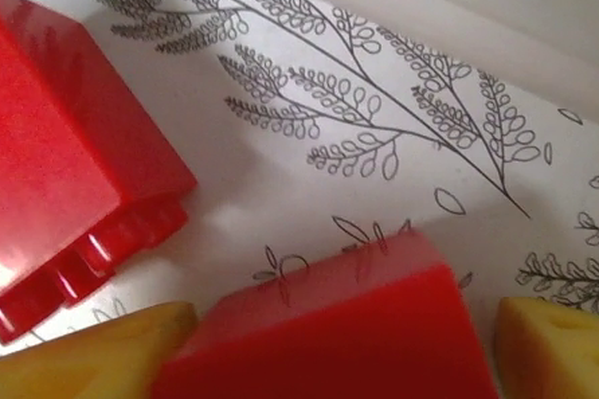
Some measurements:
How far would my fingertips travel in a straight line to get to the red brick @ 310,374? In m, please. 0.029 metres
